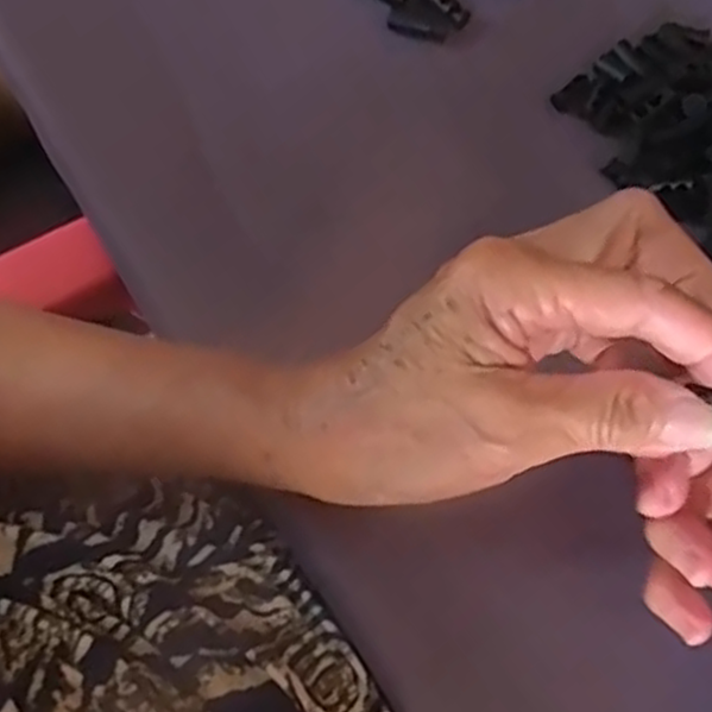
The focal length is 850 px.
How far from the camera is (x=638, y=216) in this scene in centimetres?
24.2

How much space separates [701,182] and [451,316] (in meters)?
0.146

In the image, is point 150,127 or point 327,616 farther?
point 150,127

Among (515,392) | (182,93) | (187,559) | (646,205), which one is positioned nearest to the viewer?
(515,392)

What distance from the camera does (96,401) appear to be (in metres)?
0.254

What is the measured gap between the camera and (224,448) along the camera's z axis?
0.246m

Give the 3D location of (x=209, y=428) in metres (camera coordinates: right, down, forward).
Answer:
(-0.042, 0.021, 0.248)

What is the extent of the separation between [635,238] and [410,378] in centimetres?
7.9

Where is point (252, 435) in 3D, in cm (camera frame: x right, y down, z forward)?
(-2.9, 2.3, 24.3)

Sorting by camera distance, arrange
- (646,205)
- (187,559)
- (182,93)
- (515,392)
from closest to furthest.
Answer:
(515,392) → (646,205) → (187,559) → (182,93)

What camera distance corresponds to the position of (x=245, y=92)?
778 millimetres

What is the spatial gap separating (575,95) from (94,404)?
21.8cm

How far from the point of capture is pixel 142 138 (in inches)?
30.70

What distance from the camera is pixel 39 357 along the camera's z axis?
0.268 metres

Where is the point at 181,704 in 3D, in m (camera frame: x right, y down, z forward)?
(-0.053, 0.106, 0.262)

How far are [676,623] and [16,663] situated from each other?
0.645 feet

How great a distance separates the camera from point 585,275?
22.3 cm

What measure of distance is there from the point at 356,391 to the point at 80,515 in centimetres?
14.5

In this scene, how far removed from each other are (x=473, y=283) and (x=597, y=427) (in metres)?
0.049

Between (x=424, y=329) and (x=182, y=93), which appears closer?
(x=424, y=329)

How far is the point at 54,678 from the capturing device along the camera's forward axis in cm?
24.8

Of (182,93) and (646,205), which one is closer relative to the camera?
(646,205)

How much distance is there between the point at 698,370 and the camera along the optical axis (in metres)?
0.223
